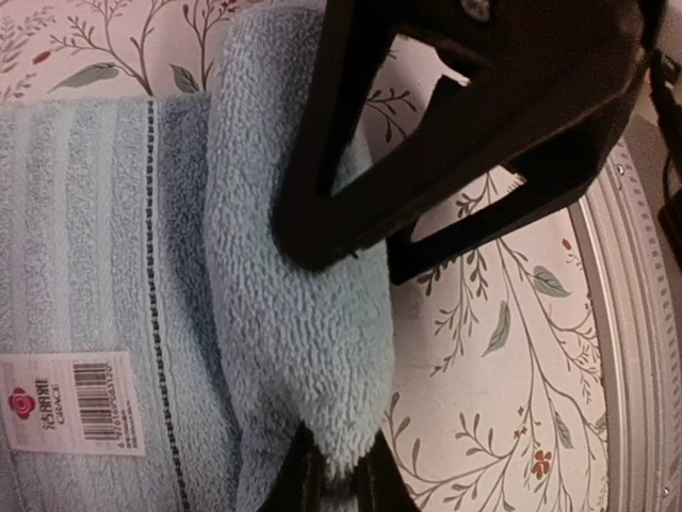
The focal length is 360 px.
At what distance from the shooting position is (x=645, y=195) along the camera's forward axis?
24.0 centimetres

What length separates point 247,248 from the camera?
3.37 inches

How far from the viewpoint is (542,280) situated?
167 mm

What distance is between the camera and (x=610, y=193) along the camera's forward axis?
215mm

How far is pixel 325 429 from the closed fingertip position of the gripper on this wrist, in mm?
21

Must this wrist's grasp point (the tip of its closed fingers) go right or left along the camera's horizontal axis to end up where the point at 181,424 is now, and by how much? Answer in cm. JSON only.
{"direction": "left", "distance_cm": 4.6}

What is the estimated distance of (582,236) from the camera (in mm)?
189

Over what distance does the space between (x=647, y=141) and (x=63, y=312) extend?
0.476 metres

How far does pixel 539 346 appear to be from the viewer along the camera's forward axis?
156 millimetres

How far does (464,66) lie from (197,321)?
115 mm

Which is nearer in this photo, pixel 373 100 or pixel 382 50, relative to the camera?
pixel 382 50

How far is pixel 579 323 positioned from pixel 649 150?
263 mm

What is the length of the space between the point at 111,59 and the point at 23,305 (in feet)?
0.350

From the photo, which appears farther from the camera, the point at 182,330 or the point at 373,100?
the point at 373,100

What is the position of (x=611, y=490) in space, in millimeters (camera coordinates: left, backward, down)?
(-176, -153, 154)

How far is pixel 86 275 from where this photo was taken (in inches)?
3.67

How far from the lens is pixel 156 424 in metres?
0.088

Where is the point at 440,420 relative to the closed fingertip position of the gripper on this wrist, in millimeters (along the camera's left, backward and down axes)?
(-40, -36, 15)

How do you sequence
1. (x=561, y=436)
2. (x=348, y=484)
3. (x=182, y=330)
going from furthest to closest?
(x=561, y=436), (x=182, y=330), (x=348, y=484)

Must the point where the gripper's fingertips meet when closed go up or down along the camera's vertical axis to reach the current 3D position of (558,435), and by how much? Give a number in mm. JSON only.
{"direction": "down", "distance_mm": 44}

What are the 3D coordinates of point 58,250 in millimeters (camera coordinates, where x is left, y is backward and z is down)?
(88, -92, 0)

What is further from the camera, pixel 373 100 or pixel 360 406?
pixel 373 100

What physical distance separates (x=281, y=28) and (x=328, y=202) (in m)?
0.058

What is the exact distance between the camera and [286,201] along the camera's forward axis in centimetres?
8.5

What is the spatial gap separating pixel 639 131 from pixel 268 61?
0.390m

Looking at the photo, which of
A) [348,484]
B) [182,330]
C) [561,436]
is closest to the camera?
[348,484]

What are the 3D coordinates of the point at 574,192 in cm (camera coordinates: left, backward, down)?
(-7.5, -9.8, -1.9)
